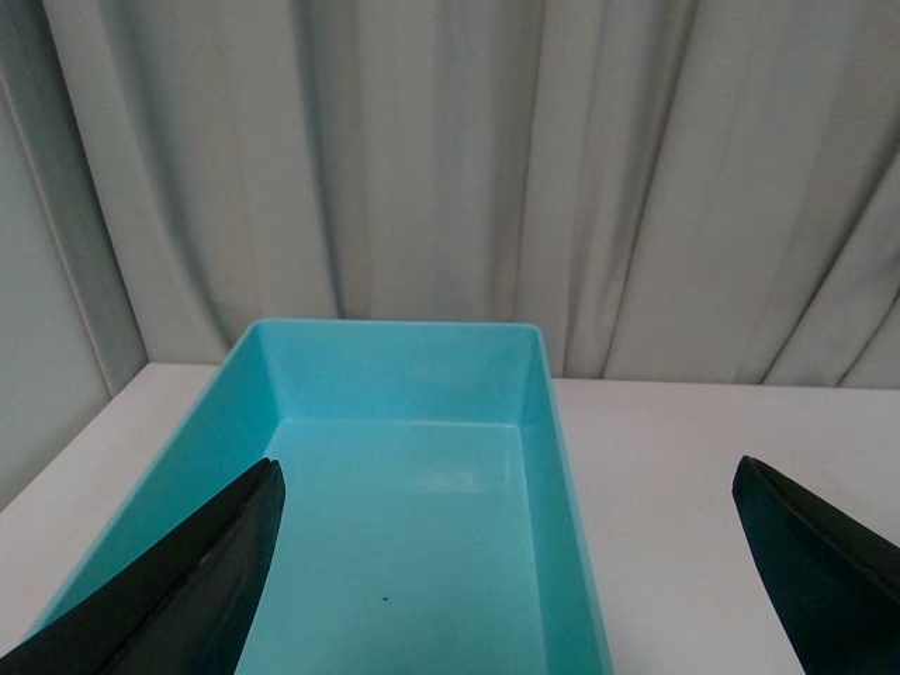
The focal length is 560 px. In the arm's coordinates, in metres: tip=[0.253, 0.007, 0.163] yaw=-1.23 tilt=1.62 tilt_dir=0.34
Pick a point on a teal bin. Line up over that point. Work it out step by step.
Teal bin: at (409, 492)
Where the gripper would land: below the image
Error right in the image ≈ -0.034 m
Error up in the image ≈ 0.258 m
Image right, in the arm's axes = (cos(yaw), sin(yaw)) = (cos(-1.23), sin(-1.23)) = (0.334, -0.942)
Image up, in the arm's axes = (-sin(yaw), cos(yaw)) = (0.942, 0.334)
Move = error right · image right + error up · image up = -0.034 · (0.334, -0.942) + 0.258 · (0.942, 0.334) = (0.232, 0.118) m
Goal = tip + move = (0.253, 0.007) + (0.232, 0.118) = (0.485, 0.125) m
Length of the move = √(0.232² + 0.118²) = 0.260 m
Lined up already (within 0.02 m)? 0.260 ≥ 0.02, so no
